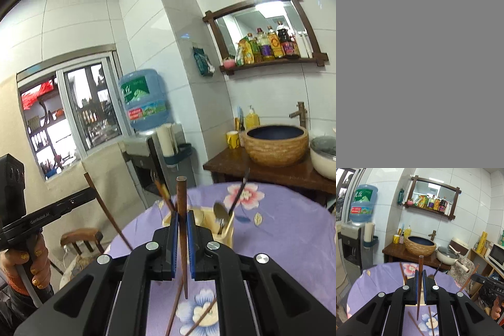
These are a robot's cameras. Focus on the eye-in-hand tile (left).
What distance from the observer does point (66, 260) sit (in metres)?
0.789

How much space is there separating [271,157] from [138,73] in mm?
843

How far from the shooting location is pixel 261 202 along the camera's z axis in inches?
18.69

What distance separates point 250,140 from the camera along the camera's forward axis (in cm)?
67.4

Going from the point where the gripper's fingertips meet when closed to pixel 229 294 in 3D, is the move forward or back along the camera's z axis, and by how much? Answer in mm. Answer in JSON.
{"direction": "back", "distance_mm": 84}

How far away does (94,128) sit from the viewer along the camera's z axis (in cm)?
108.9

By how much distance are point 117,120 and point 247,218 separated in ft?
3.596

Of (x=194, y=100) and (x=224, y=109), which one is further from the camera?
(x=224, y=109)

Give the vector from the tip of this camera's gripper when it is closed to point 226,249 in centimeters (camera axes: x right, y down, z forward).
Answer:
(1.6, 0.0, -5.7)

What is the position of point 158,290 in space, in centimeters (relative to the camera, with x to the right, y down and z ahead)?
(-3.4, 30.5, 31.0)

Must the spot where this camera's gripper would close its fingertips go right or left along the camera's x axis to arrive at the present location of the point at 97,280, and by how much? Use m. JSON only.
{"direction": "left", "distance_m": 0.046}

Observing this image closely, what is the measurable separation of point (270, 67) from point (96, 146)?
1310 mm

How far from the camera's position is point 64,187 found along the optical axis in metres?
0.893

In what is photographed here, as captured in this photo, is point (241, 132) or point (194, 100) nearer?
point (194, 100)

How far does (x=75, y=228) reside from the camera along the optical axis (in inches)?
36.72

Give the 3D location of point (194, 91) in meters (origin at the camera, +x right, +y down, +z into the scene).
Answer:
(0.145, -0.446, 0.836)

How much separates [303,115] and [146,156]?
0.984 m

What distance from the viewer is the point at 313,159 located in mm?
460

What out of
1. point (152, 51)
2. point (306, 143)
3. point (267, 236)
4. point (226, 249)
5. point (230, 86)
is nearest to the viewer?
point (226, 249)

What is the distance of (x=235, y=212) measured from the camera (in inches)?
18.94

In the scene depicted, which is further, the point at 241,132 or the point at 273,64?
the point at 241,132

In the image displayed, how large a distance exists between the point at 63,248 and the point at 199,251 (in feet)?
4.022

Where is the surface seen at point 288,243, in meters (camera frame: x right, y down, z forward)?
(0.308, 0.195, 0.285)

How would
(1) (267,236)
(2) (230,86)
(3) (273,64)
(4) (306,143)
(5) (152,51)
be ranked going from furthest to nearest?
1. (2) (230,86)
2. (5) (152,51)
3. (3) (273,64)
4. (4) (306,143)
5. (1) (267,236)

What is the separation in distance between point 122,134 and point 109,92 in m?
0.342

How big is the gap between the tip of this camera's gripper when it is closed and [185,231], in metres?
0.011

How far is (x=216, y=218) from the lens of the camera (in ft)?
1.023
